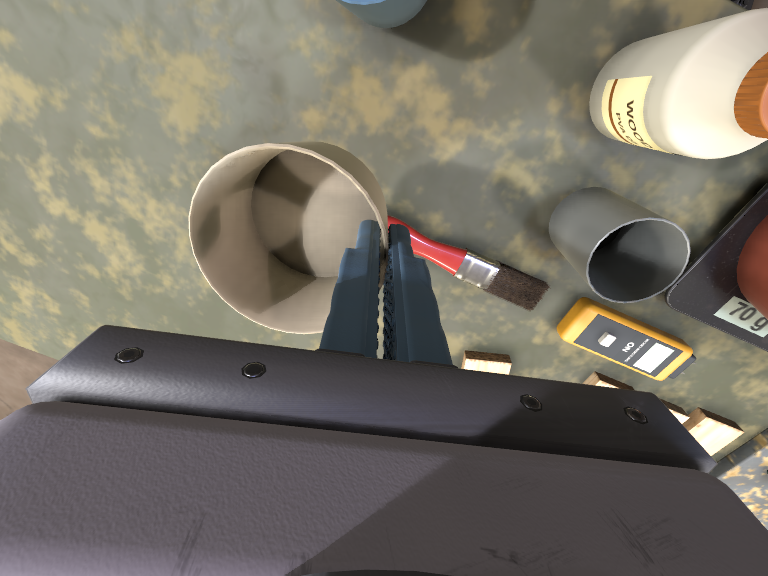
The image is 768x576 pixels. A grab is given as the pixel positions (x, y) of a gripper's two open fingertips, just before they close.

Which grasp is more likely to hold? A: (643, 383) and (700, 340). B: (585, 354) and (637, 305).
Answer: B

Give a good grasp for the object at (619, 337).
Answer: [[601, 359], [647, 311]]

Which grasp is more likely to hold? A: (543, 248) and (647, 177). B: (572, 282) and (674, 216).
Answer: B

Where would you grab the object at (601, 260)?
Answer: [[572, 286], [669, 201]]

